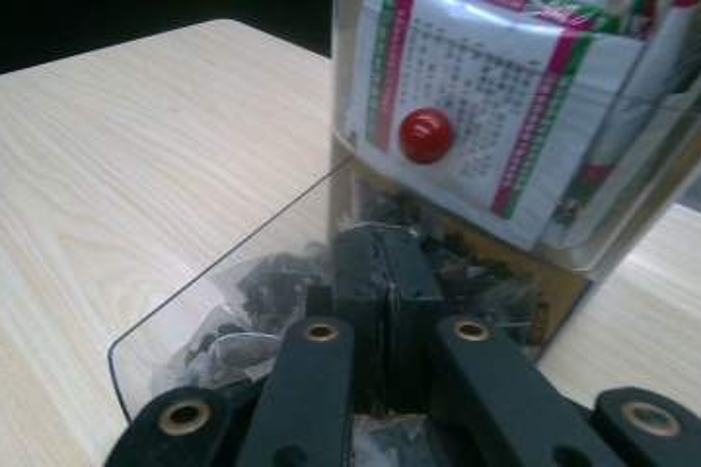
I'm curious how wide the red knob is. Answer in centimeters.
1.7 centimeters.
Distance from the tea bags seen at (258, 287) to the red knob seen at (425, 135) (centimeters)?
10.0 centimeters.
